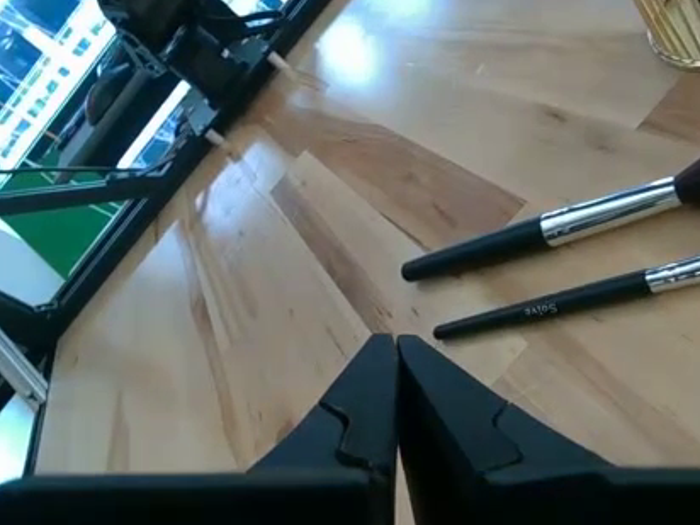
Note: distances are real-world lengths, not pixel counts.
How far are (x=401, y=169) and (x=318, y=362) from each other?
4.65 inches

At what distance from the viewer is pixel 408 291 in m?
0.251

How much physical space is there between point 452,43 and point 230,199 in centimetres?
23.4

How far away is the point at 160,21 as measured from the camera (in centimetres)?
53.7

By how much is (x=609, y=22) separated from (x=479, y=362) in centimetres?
17.1

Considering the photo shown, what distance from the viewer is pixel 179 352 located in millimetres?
390

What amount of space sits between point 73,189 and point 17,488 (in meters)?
0.621

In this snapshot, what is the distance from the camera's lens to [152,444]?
1.134 ft

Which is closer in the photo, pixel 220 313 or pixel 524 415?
pixel 524 415

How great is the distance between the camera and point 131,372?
42.9 centimetres

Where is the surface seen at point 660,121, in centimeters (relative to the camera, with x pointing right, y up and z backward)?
(11.4, 5.2, -20.2)

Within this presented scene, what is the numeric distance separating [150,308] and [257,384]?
0.222 m

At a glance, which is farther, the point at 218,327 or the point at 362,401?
the point at 218,327

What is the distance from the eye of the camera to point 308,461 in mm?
60

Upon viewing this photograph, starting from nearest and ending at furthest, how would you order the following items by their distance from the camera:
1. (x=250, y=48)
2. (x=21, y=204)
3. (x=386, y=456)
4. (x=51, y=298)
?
(x=386, y=456), (x=21, y=204), (x=250, y=48), (x=51, y=298)

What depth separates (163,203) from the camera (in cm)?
62.1

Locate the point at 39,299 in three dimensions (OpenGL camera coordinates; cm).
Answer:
(-36.3, -4.4, -64.1)

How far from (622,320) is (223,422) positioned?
0.698ft

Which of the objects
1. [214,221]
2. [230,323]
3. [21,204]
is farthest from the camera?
[21,204]

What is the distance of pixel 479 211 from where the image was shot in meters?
0.246

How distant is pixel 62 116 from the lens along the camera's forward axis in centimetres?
301.5

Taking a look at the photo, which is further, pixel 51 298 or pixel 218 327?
pixel 51 298

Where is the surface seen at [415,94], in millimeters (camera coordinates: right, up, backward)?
(41, 106, -347)
